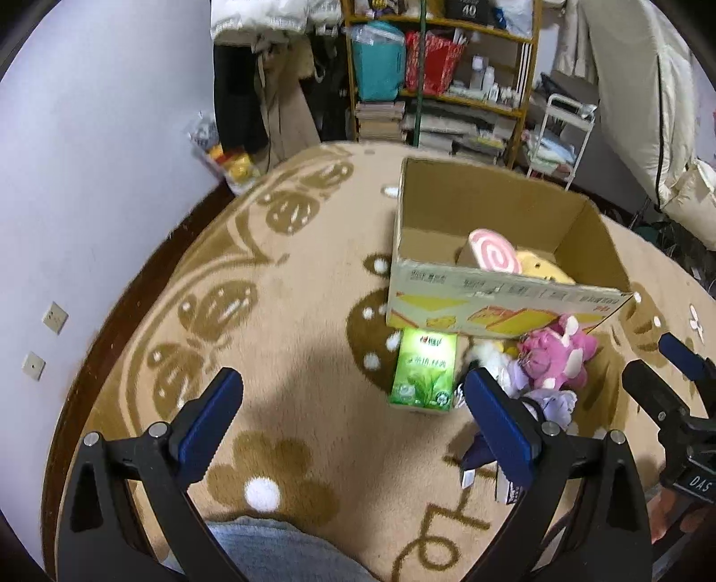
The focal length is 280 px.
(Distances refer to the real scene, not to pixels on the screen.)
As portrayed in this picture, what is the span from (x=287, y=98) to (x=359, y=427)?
1.10 m

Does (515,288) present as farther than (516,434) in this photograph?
Yes

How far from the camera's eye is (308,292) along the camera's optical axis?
309 millimetres

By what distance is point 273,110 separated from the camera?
34.52 inches

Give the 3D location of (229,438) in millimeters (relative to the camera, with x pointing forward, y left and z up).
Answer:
(214, 117, -138)

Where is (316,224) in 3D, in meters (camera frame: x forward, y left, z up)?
(0.379, 0.053, 0.095)

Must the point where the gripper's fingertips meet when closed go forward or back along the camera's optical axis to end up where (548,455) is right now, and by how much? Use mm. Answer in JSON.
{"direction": "back", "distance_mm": 79}

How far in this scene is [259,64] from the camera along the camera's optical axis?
2.229ft

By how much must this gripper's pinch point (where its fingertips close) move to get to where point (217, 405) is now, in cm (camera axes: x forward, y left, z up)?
(-4.9, 4.7, -0.4)

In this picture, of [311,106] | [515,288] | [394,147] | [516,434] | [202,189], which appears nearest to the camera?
[516,434]

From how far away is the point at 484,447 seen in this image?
0.17 m

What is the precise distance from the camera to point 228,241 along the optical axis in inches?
14.87

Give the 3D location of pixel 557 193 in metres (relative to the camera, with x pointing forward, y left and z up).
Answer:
(0.243, -0.238, 0.116)

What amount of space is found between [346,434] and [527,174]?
3.471ft

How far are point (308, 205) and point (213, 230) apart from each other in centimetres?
16.9

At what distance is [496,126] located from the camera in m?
0.89

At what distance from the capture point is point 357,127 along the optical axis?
1001mm

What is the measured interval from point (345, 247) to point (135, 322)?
1.01 m

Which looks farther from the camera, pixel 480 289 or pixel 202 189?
pixel 202 189

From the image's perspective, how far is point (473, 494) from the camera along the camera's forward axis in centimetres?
18.3

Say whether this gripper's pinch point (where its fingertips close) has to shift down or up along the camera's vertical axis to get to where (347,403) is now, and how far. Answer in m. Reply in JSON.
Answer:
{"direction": "down", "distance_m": 0.067}

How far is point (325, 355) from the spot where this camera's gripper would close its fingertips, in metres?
0.14

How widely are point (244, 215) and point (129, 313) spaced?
84.7 centimetres

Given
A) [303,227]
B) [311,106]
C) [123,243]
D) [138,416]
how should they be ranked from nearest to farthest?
[138,416] → [303,227] → [123,243] → [311,106]

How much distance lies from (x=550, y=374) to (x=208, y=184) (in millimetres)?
1339

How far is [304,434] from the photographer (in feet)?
0.72

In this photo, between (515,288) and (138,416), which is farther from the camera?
(138,416)
